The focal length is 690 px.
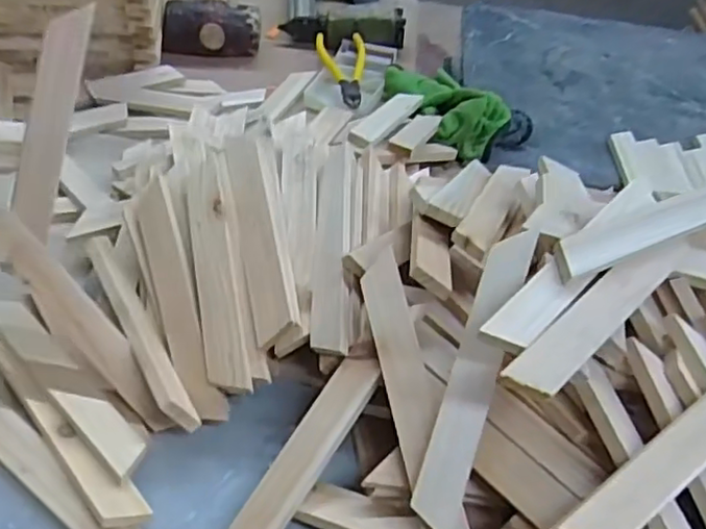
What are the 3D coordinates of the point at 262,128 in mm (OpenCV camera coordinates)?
(-72, -108, 545)

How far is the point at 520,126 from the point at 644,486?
461 mm

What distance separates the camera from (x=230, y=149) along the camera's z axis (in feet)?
1.74

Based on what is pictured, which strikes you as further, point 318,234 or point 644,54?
point 644,54

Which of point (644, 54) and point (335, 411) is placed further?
point (644, 54)

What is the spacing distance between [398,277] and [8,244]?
0.809 ft

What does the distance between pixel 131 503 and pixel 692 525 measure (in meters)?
0.31

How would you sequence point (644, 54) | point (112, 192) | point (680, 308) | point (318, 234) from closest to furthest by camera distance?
point (680, 308)
point (318, 234)
point (112, 192)
point (644, 54)

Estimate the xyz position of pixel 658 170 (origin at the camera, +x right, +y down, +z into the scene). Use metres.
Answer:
(0.303, -0.094, 0.694)

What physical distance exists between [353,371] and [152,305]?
0.15 m

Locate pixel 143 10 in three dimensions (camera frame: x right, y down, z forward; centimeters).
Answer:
(-21.5, -26.0, 70.3)

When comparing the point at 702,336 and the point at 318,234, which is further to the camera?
the point at 318,234

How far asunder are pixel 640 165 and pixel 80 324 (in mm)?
557

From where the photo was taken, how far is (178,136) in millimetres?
550

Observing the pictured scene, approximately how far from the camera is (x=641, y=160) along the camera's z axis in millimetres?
713

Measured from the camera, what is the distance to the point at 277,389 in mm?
484

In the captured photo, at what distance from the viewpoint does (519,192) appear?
0.52 m

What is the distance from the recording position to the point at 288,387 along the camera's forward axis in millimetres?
486

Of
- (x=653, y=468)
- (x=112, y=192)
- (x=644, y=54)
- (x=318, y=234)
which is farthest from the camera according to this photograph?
(x=644, y=54)

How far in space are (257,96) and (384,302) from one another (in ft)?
1.36

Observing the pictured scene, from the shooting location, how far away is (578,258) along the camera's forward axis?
417mm

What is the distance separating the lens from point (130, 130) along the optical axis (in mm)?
699

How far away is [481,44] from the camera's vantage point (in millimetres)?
885
